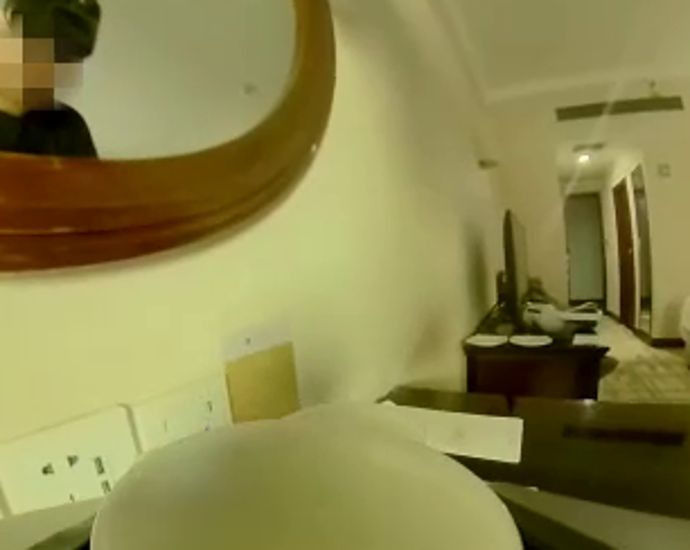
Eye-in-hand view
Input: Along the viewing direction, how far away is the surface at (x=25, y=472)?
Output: 0.128 meters or so.
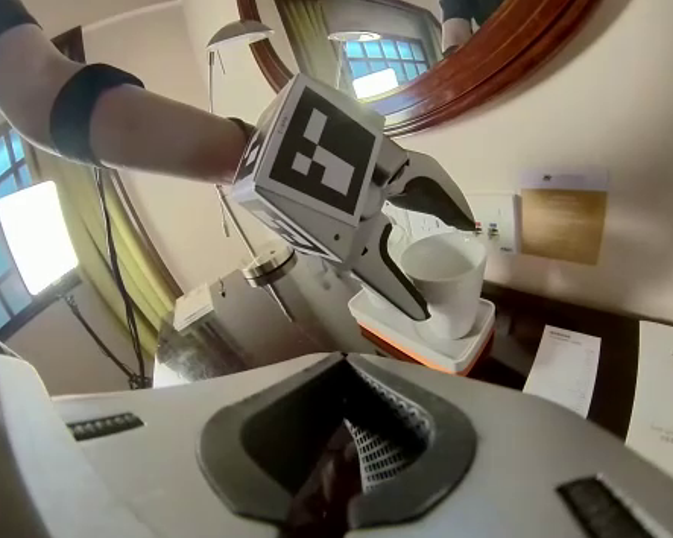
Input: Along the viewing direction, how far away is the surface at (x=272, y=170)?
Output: 0.092 meters or so.
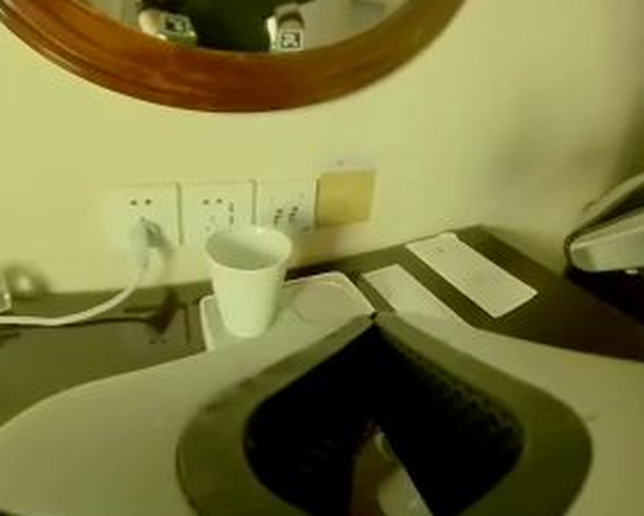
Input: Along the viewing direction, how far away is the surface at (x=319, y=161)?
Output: 0.484 meters or so.
